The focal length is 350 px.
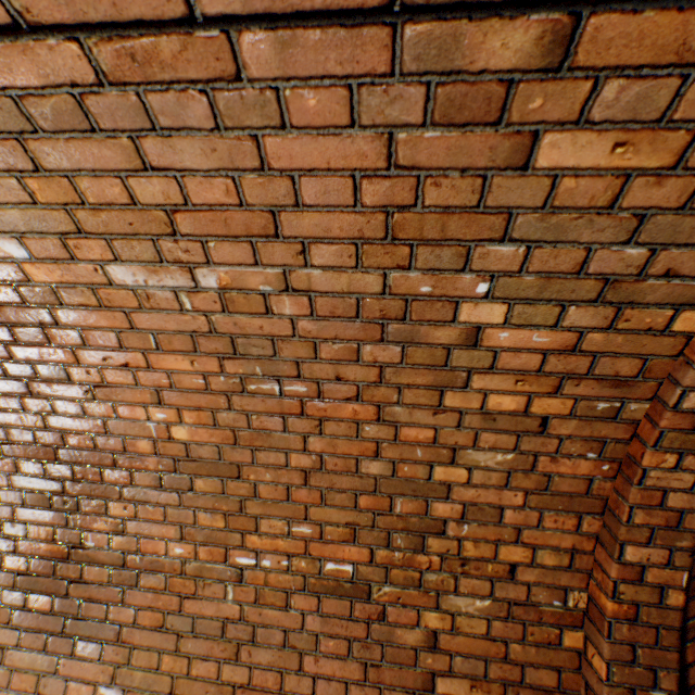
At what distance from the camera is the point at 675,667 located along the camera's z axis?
135cm

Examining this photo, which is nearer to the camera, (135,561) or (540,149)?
(540,149)

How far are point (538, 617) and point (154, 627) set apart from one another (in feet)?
6.05

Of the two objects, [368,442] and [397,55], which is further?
[368,442]

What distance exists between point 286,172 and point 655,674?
2247 mm

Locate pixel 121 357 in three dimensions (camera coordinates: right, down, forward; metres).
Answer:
(-0.92, 0.04, 1.41)

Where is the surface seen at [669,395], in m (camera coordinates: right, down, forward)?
(1.05, 0.16, 1.14)

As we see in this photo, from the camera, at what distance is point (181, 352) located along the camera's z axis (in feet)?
4.43

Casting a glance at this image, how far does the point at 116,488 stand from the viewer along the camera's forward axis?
1713 mm

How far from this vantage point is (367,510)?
5.16 ft

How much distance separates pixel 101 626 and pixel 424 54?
105 inches

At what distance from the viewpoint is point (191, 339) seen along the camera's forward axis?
131cm

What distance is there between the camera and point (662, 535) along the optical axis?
1.31m

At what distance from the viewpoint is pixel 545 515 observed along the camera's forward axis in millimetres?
1469

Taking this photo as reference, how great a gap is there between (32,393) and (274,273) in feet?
4.47

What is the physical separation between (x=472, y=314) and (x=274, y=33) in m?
0.85

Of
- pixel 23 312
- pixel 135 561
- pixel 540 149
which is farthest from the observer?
pixel 135 561

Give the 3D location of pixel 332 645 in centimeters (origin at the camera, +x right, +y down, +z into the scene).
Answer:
(-7, 142, 165)

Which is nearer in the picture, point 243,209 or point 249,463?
point 243,209

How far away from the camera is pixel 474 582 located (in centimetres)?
157

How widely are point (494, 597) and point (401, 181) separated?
1.78m

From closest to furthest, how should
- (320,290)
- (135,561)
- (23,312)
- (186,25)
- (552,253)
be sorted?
(186,25) < (552,253) < (320,290) < (23,312) < (135,561)

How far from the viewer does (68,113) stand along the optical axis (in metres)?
0.81
